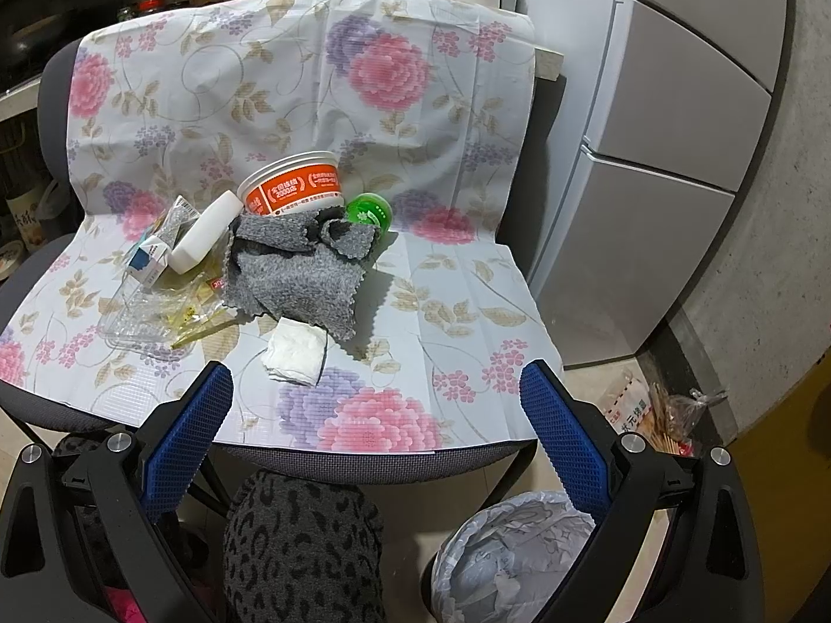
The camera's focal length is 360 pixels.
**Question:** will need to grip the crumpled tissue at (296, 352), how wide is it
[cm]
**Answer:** about 6.1 cm

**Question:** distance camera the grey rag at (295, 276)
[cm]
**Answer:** about 36.1 cm

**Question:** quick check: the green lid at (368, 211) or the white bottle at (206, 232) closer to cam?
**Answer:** the white bottle

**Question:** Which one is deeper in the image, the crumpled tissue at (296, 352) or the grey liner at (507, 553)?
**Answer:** the grey liner

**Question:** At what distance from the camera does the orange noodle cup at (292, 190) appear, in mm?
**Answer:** about 412 mm

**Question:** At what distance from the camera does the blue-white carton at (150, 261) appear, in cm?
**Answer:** about 35.8 cm

